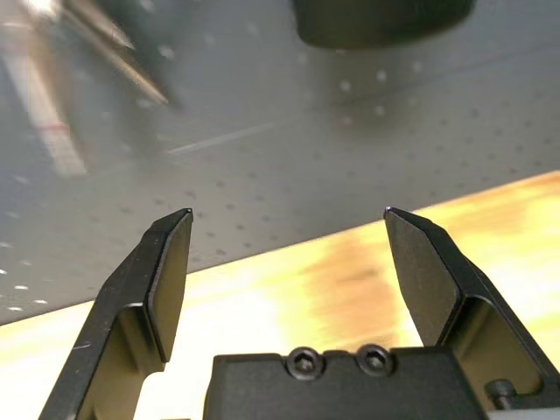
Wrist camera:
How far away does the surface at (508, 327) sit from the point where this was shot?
About 73 millimeters from the camera.
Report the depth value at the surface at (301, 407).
That's 55 millimeters.
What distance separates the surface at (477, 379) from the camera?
Its depth is about 83 millimeters.
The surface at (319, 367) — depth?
Maybe 61 millimeters.
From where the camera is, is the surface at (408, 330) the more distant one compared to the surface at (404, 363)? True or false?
True
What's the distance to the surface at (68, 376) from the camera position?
Estimated at 63 millimeters.
